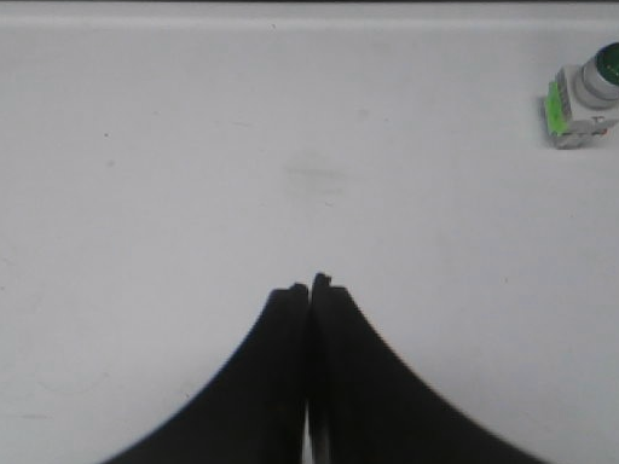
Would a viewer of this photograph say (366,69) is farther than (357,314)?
Yes

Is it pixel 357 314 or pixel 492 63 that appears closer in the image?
pixel 357 314

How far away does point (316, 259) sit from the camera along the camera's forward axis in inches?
14.21

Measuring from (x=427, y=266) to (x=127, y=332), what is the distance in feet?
0.591

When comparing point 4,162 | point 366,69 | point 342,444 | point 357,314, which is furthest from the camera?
point 366,69

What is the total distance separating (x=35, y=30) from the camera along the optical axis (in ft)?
1.266

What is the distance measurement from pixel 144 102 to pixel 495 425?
0.287 metres

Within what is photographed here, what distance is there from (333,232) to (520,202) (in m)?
0.123

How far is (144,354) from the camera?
33.7 centimetres

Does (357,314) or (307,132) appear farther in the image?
(307,132)

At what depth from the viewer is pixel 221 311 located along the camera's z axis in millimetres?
348

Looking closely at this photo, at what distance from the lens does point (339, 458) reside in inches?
3.00

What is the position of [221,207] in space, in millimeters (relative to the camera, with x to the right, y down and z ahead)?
(-54, -15, 365)

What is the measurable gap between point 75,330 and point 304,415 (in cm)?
27.6

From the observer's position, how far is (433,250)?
0.369 metres

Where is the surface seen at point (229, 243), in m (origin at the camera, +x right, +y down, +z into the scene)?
(-0.049, 0.007, 0.359)

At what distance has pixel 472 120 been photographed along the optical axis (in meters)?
0.396

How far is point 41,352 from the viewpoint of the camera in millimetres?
333

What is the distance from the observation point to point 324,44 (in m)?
0.403

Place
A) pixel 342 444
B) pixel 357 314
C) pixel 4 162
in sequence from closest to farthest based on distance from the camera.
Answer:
pixel 342 444
pixel 357 314
pixel 4 162

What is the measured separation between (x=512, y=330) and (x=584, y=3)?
0.246m

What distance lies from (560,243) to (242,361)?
1.084ft

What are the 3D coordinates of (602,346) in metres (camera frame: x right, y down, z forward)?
(0.172, 0.067, 0.357)
